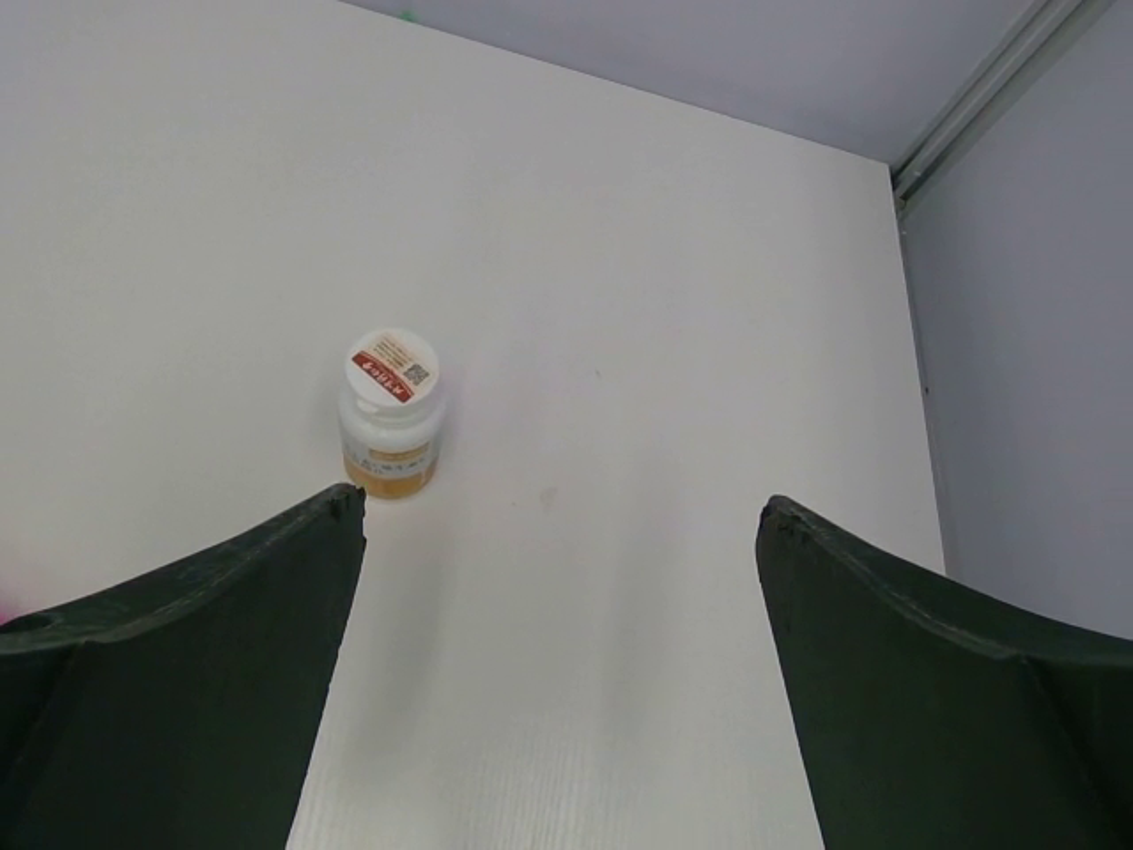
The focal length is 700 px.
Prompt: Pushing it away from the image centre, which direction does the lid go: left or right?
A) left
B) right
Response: A

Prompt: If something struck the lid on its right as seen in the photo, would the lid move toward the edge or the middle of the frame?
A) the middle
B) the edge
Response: B

